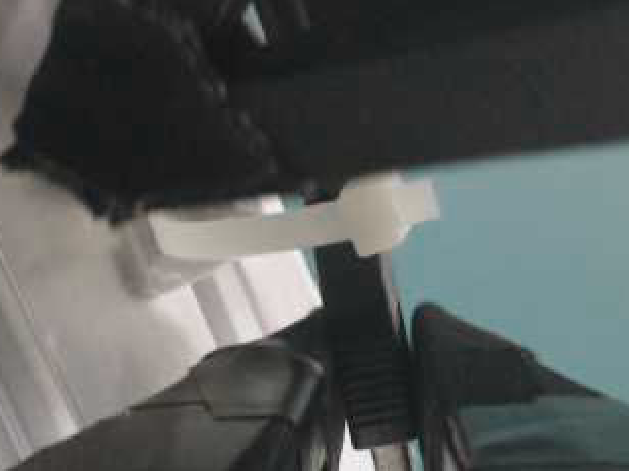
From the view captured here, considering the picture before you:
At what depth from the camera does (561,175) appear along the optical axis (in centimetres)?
24.9

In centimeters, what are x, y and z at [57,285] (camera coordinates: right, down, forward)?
(-3.2, 0.6, 16.4)

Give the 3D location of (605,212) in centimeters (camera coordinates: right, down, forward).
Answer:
(5.8, -0.5, 25.6)

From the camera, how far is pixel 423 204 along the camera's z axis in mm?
155

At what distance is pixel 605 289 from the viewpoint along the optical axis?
256mm

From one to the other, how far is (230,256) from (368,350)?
2.3cm

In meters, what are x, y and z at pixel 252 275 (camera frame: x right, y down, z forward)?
(-0.009, 0.006, 0.181)

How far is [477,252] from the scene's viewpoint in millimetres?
237

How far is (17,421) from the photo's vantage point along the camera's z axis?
160mm

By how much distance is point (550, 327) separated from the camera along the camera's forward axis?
247mm

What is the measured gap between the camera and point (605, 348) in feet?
0.838

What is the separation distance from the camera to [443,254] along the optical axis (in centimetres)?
23.2

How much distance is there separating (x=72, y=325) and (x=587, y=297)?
122 mm

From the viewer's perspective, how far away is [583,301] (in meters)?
0.252
